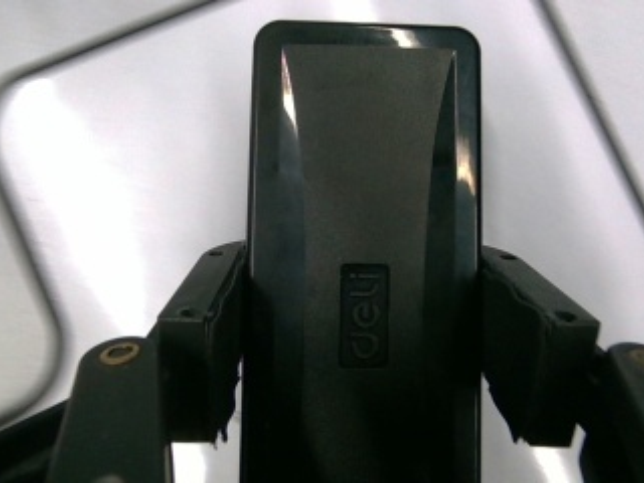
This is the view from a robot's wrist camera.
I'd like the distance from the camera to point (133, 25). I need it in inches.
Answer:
4.8 inches
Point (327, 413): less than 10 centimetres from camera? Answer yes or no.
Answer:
yes
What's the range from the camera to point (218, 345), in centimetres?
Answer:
6.6 centimetres
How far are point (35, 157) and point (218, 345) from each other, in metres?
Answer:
0.086 metres
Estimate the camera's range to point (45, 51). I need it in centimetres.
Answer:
11.9 centimetres
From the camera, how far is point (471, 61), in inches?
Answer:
3.2 inches
